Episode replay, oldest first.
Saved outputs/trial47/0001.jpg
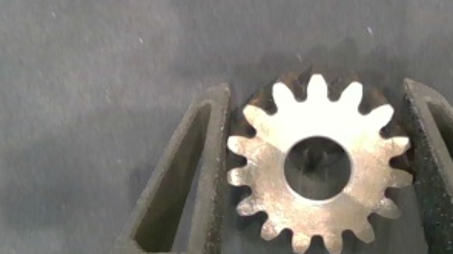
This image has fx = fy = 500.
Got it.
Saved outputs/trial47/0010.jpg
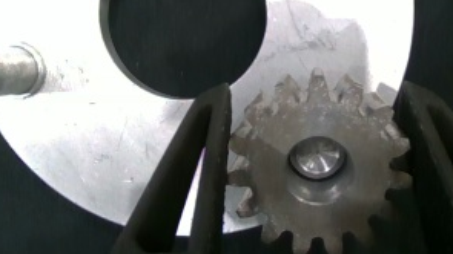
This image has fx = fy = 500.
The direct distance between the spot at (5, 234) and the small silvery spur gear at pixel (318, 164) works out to 0.12 meters.
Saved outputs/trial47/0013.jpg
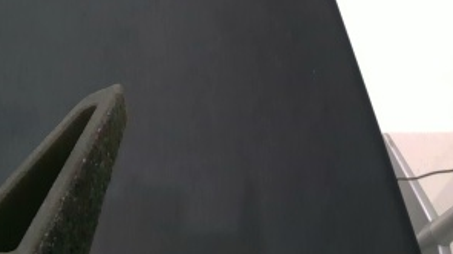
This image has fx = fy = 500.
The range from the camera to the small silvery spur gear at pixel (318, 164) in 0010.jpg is 0.11 meters.
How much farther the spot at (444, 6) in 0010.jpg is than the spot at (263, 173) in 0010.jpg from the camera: 0.04 meters.
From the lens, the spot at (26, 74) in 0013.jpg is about 0.47 meters away.
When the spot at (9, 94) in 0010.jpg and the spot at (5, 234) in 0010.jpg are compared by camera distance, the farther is the spot at (5, 234) in 0010.jpg.
